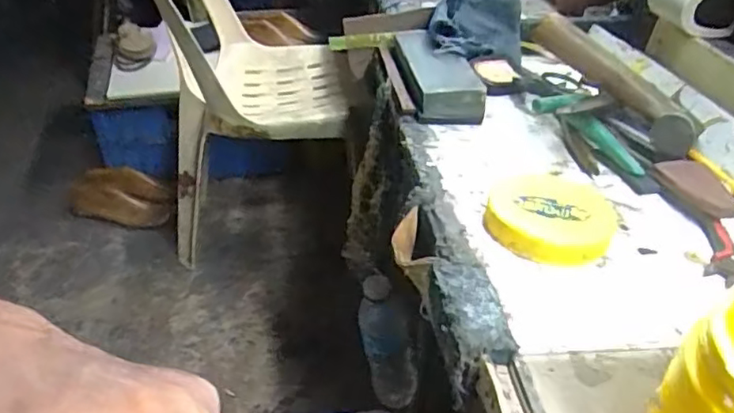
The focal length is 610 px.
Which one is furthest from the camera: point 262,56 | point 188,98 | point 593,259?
point 262,56

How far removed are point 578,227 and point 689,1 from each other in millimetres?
312

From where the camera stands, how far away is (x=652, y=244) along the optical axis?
44.5 centimetres

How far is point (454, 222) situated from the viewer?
17.96 inches

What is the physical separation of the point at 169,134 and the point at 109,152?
301 mm

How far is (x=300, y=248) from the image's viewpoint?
5.181ft

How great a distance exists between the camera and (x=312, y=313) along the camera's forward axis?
1.45 m

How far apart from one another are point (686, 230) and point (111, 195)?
1.49 metres

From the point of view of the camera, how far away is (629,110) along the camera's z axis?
56.2 cm

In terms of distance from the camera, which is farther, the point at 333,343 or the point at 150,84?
the point at 150,84

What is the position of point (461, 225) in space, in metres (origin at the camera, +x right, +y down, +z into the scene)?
(0.070, 0.014, 0.454)

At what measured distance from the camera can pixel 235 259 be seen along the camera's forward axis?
5.510 feet

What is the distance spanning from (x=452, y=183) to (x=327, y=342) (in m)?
1.02

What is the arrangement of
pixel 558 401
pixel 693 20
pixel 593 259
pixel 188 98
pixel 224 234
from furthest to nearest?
pixel 224 234
pixel 188 98
pixel 693 20
pixel 593 259
pixel 558 401

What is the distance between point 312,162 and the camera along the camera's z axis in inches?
63.82

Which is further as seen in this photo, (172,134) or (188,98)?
(172,134)

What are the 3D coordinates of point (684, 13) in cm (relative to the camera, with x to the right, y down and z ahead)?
(31.1, -18.8, 59.9)

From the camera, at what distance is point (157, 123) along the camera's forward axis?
1587 millimetres

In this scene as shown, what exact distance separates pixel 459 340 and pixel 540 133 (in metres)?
0.32

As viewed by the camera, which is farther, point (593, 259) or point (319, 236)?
point (319, 236)

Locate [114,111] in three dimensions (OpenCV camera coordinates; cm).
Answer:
(-68.5, -25.6, 166.0)

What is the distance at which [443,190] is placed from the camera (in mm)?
486

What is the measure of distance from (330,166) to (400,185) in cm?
89.5
